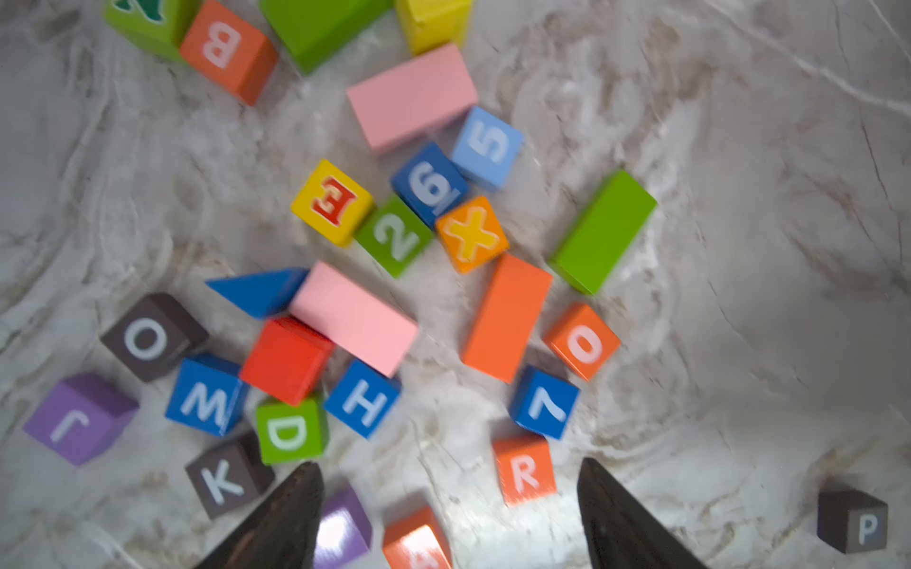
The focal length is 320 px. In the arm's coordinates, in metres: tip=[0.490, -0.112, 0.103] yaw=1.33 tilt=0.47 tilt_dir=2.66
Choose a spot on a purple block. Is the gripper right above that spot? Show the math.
Purple block: at (77, 423)
Spot straight below the gripper: (433, 389)
Gap right in the image ≈ -0.168 m
Gap up in the image ≈ -0.005 m
Image right, in the arm's axes = (cos(yaw), sin(yaw)) = (cos(1.33), sin(1.33)) = (0.238, 0.971)
Image up, in the arm's axes = (-sin(yaw), cos(yaw)) = (-0.971, 0.238)
Move = gap right * image right + gap up * image up = -0.168 * (0.238, 0.971) + (-0.005) * (-0.971, 0.238) = (-0.035, -0.164) m
New position = tip + move = (0.490, -0.112) + (-0.035, -0.164) = (0.455, -0.276) m
Length of the move = sqrt((-0.035)^2 + (-0.164)^2) = 0.168 m
Lined up (within 0.02 m)? 0.168 >= 0.02, so no
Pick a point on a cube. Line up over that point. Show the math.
Cube: at (156, 333)
Spot straight below the gripper: (433, 389)
Gap right in the image ≈ -0.131 m
Gap up in the image ≈ 0.034 m
Image right, in the arm's axes = (cos(yaw), sin(yaw)) = (cos(1.33), sin(1.33)) = (0.238, 0.971)
Image up, in the arm's axes = (-sin(yaw), cos(yaw)) = (-0.971, 0.238)
Move = gap right * image right + gap up * image up = -0.131 * (0.238, 0.971) + 0.034 * (-0.971, 0.238) = (-0.064, -0.119) m
New position = tip + move = (0.490, -0.112) + (-0.064, -0.119) = (0.426, -0.231) m
Length of the move = sqrt((-0.064)^2 + (-0.119)^2) = 0.135 m
Lined up already (within 0.02 m)? 0.135 >= 0.02, so no
